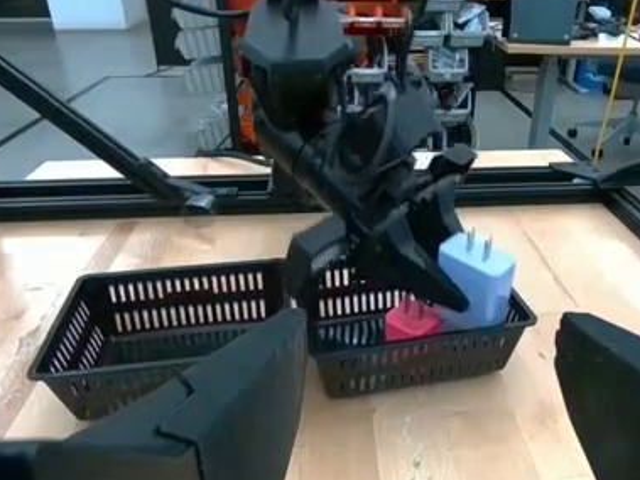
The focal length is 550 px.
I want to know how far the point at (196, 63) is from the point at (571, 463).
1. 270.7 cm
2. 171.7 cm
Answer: 1. 270.7 cm
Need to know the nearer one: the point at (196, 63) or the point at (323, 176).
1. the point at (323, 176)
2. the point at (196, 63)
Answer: 1. the point at (323, 176)
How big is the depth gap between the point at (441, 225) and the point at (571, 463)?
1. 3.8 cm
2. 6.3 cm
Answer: 2. 6.3 cm
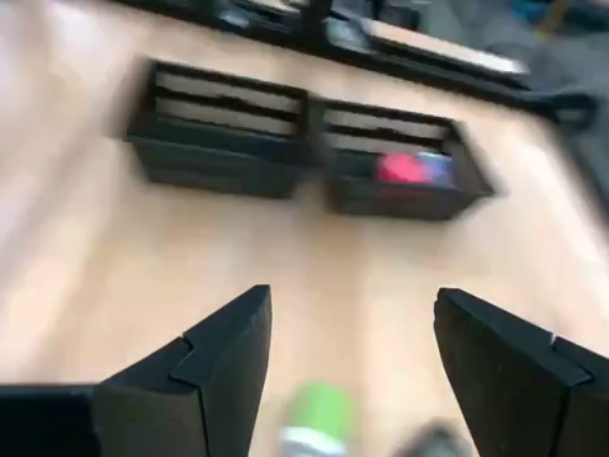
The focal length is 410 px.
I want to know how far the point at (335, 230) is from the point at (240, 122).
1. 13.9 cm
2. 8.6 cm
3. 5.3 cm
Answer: 1. 13.9 cm
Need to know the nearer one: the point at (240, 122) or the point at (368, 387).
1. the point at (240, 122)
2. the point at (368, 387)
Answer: 2. the point at (368, 387)
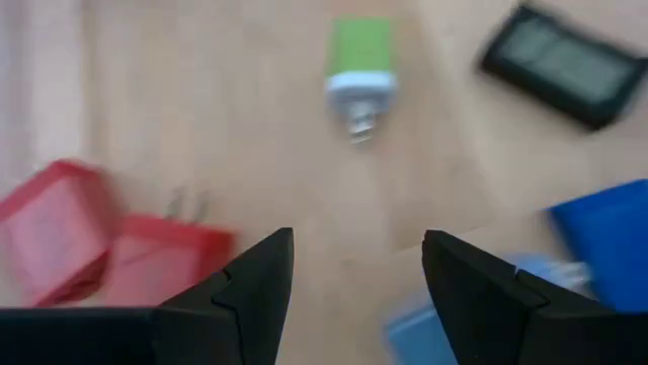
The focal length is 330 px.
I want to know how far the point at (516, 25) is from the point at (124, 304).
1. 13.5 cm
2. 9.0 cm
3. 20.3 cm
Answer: 3. 20.3 cm
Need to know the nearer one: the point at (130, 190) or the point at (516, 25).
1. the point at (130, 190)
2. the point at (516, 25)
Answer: 2. the point at (516, 25)
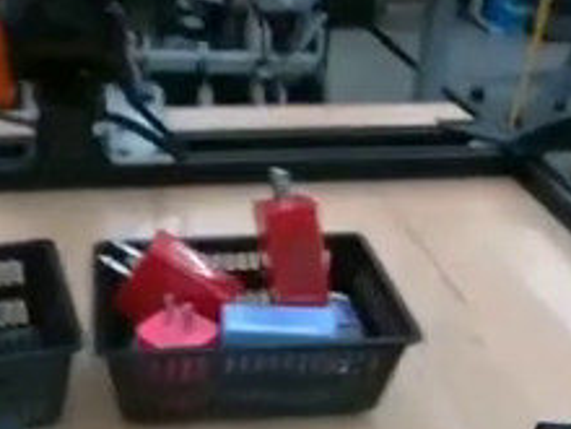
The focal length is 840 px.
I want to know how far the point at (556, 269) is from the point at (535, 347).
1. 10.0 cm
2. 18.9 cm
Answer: 1. 10.0 cm
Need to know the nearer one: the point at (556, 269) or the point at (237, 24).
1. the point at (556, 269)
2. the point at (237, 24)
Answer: 1. the point at (556, 269)
